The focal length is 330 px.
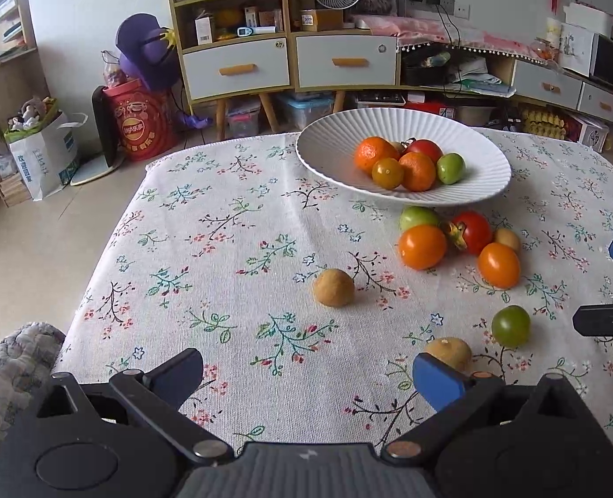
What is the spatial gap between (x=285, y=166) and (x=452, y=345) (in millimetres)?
254

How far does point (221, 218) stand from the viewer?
293 millimetres

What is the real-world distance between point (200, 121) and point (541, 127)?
1531 millimetres

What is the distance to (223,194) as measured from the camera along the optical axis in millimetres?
323

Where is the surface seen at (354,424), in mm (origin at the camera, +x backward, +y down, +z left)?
(-153, 91, -25)

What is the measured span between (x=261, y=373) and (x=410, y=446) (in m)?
0.134

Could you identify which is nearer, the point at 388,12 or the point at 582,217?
the point at 582,217

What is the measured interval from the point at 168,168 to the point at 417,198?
0.297m

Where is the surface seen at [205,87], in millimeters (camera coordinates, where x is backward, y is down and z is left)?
(-1022, -578, 354)

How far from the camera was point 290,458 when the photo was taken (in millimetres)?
55

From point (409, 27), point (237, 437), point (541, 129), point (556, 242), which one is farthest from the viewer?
point (541, 129)

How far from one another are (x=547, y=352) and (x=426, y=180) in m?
0.176

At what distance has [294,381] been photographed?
174 mm

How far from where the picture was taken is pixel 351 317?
0.203 meters

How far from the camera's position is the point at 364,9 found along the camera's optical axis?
1069 mm

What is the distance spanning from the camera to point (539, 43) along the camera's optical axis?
1.070 meters

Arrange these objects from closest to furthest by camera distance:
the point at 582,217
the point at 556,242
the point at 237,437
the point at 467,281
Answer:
the point at 237,437
the point at 467,281
the point at 556,242
the point at 582,217

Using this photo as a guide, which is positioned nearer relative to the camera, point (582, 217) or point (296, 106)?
point (582, 217)

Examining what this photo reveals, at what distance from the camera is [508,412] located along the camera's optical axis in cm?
7.4

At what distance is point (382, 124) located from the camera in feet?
1.188

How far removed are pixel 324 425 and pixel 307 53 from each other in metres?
1.134

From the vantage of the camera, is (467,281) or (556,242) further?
(556,242)

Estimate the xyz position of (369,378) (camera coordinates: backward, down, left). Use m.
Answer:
(-0.173, 0.072, -0.036)
